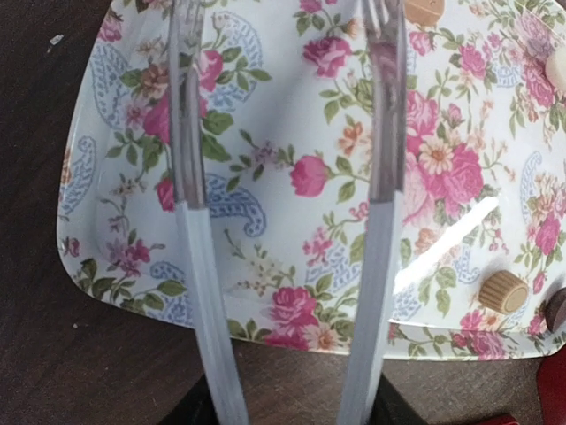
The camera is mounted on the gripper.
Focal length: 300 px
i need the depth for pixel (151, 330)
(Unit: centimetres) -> 12.1 cm
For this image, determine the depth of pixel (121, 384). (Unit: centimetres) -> 12.5 cm
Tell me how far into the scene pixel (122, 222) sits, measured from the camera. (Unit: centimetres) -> 10.9 cm
